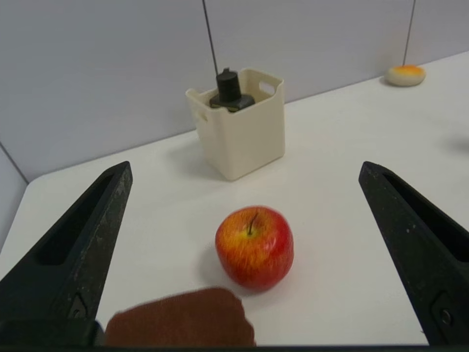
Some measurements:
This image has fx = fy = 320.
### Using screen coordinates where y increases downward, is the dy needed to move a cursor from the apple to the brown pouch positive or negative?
Positive.

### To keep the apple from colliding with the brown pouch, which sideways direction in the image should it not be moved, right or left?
Left.

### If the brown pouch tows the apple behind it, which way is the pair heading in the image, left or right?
Left.

